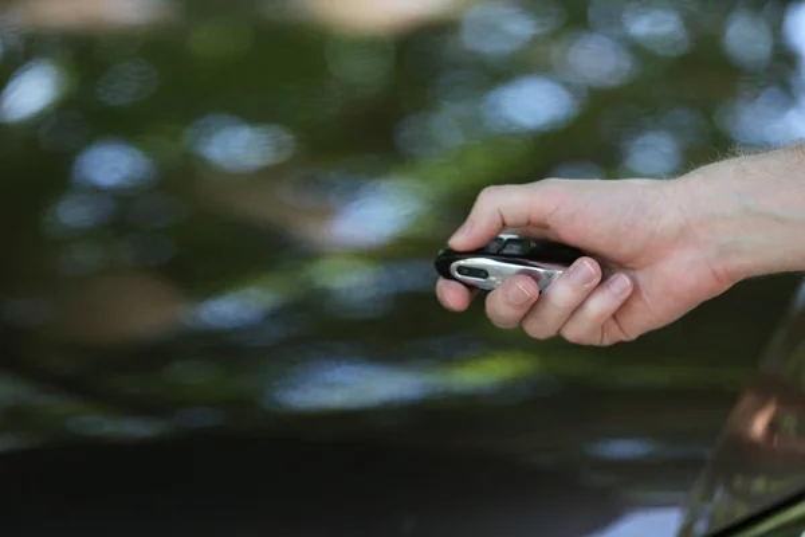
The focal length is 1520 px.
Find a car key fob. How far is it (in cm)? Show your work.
Location: (506, 262)
Endpoints: (436, 267), (584, 254)
Apparent size = sqrt((584 - 436)^2 + (267 - 254)^2) = 149 px
True size ≈ 6.8 cm
Distance from the camera = focal length * true size / apparent size = 1520 * 6.8 / 149 = 69.4 cm
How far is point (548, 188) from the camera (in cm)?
72.0
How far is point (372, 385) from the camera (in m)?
0.715
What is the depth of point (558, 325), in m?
0.713
